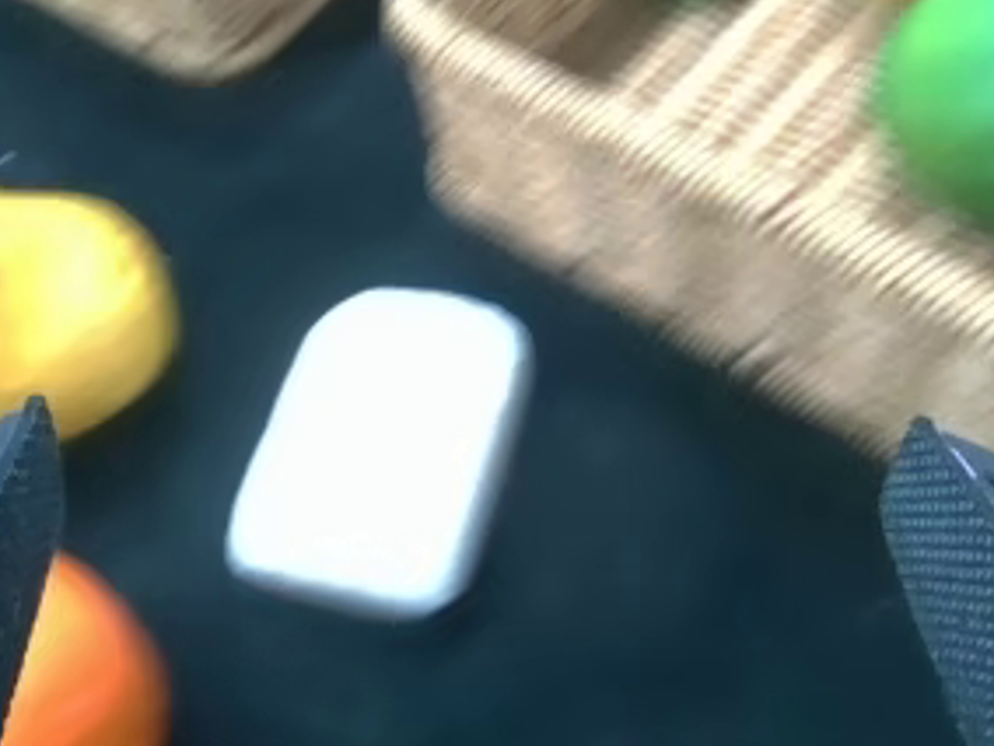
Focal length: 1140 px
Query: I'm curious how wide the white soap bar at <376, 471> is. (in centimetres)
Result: 6.4 cm
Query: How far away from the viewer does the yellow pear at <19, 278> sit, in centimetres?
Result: 30.5 cm
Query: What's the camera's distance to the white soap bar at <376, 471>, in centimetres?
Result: 29.6 cm
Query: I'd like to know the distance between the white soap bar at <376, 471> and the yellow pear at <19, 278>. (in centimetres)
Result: 11.0 cm
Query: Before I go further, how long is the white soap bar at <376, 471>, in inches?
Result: 3.6 in
